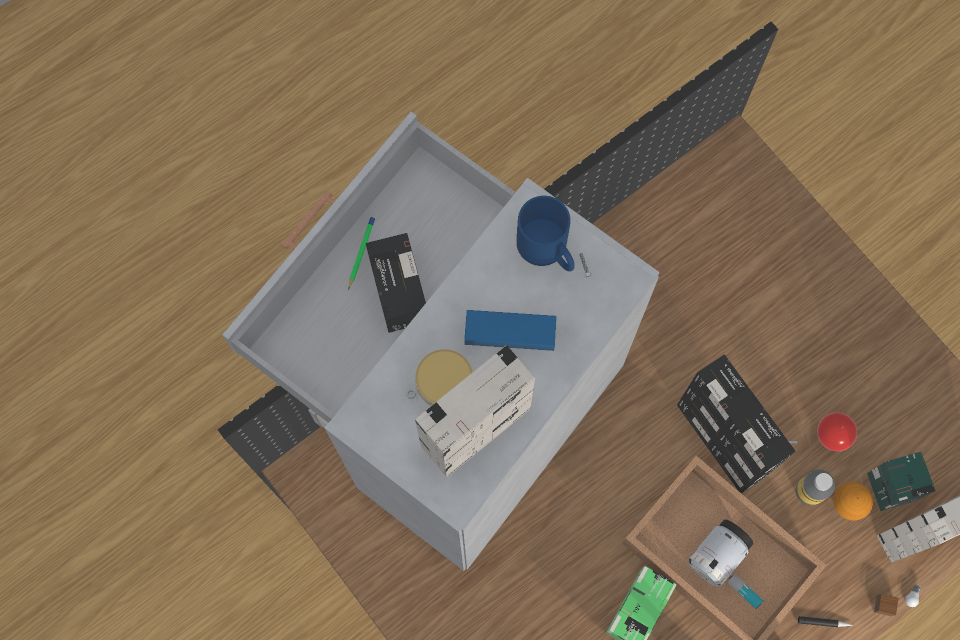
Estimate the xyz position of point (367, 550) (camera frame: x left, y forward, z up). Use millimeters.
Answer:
(207, 2651, -425)

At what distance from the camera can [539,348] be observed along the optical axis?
2.15 meters

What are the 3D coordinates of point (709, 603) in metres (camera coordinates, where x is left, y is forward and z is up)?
(-0.407, 2.551, -0.502)

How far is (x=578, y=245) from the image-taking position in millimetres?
2200

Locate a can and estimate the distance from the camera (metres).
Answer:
(440,374), 2.110 metres

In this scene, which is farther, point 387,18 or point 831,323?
point 387,18

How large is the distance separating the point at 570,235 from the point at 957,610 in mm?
1903

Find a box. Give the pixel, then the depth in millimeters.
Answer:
[641,606], 2552 millimeters

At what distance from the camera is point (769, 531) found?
8.599 feet

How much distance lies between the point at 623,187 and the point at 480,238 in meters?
0.62

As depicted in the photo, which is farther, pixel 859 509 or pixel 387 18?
pixel 387 18

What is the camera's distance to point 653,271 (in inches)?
86.14

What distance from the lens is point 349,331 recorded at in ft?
7.47

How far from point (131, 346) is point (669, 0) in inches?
68.53

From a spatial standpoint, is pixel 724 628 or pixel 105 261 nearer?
pixel 724 628

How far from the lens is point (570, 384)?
7.027ft

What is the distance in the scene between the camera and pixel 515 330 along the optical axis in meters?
2.13

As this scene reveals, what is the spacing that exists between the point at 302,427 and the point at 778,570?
0.91 meters

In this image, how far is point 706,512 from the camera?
266.6cm
